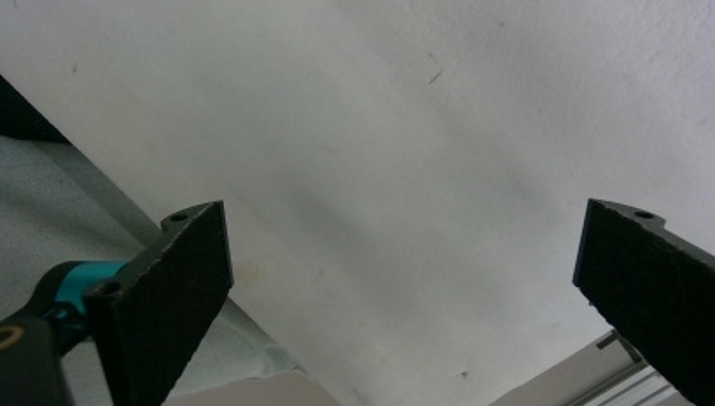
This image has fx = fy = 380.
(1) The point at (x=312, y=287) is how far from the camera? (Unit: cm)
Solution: I'd estimate 13.0 centimetres.
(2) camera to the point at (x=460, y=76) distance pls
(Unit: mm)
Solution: Looks like 113 millimetres.
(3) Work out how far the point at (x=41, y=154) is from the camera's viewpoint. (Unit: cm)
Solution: Somewhere near 20.1 centimetres.
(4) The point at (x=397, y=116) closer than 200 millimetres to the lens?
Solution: yes
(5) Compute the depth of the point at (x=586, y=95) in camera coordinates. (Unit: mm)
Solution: Close to 113 millimetres.
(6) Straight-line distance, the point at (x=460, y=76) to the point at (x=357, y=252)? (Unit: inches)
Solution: About 2.5 inches apart.
